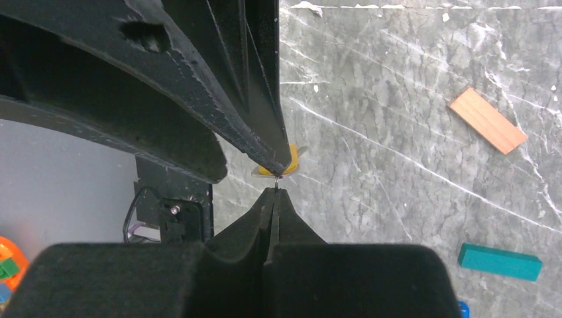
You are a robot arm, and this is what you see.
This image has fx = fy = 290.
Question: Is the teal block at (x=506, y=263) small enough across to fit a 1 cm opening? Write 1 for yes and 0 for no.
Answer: 0

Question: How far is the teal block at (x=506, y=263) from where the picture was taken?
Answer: Around 12.4 in

